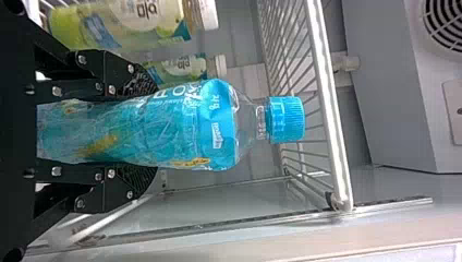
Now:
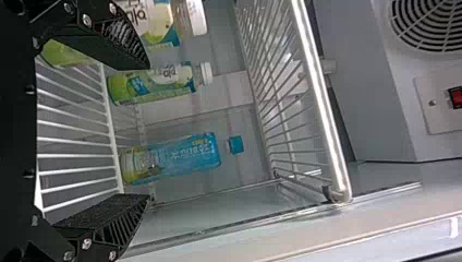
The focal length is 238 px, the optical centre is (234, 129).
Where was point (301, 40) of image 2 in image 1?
[313, 40]
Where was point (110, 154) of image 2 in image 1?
hidden
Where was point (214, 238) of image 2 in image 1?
[211, 234]
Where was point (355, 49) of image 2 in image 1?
[381, 47]
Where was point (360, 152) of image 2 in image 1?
[376, 155]
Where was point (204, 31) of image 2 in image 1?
[215, 26]
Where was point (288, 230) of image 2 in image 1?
[282, 235]
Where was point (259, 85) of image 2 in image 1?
[276, 80]
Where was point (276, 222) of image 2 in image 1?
[276, 224]
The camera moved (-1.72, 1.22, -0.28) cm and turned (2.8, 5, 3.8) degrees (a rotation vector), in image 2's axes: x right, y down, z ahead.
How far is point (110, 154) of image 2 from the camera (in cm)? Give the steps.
In image 1: hidden, so can't triangulate
Depth ≈ 37.9 cm
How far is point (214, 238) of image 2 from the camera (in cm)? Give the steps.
In image 1: (211, 234)
Lens distortion: small
Without the rotation = (211, 234) rotated by (-2.8, -5, -3.8) degrees = (197, 252)
Shift in x = 197 − 214 = -17 px
Pixels from centre = 197 − 234 = -37 px
Depth = (focal length × move right − pixels from centre × move ahead) ÷ shift = (238 × (-1.72) − (-37) × (-0.28)) ÷ (-17) = (-409.36 − 10.36) ÷ (-17) = -419.72 ÷ (-17) = 24.7 cm
